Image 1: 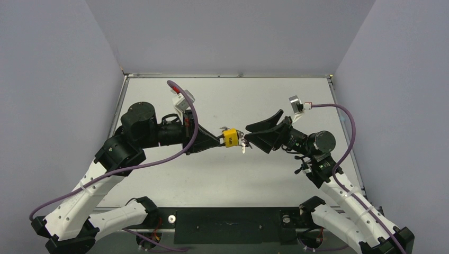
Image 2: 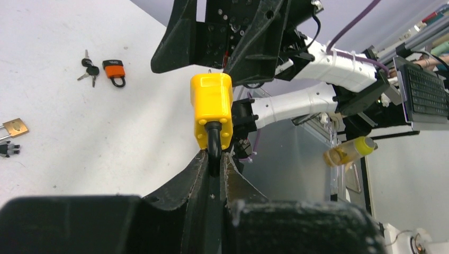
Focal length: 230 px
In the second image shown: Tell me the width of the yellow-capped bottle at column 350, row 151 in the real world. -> 0.072 m
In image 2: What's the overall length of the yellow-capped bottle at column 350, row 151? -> 0.183 m
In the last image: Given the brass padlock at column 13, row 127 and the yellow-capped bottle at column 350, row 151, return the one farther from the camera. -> The yellow-capped bottle
